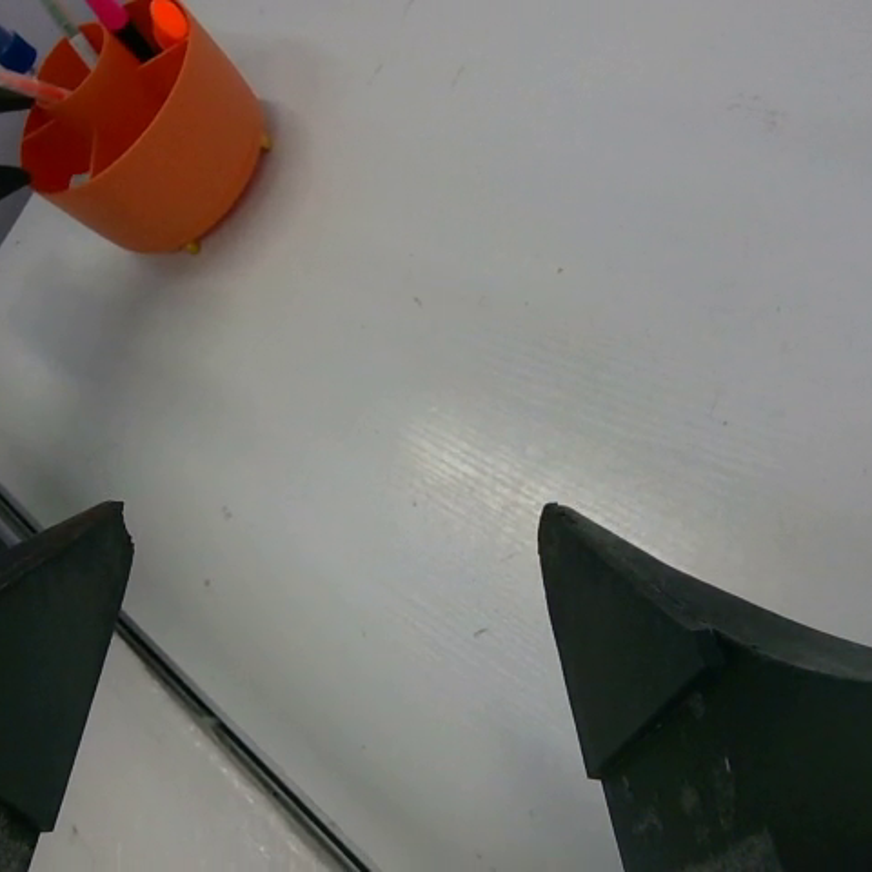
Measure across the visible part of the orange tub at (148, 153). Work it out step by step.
True size ≈ 14.5 cm
Opposite edges: (47, 57), (240, 193)
Size in pixels = √((240 − 47)² + (193 − 57)²) = 236 px
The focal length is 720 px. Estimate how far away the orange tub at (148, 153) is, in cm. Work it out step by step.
Depth = focal length × true size ÷ size in pixels = 720 × 14.5 ÷ 236 = 44.2 cm
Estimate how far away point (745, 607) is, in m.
0.090
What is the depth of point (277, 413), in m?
0.412
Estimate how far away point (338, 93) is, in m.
0.478
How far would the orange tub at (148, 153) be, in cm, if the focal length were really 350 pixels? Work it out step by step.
Depth = focal length × true size ÷ size in pixels = 350 × 14.5 ÷ 236 = 21.5 cm
